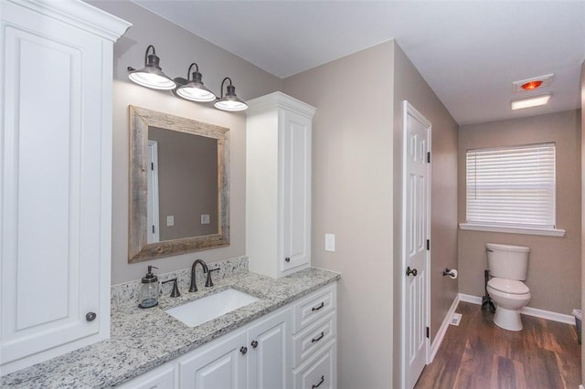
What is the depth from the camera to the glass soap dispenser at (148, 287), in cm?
140.8
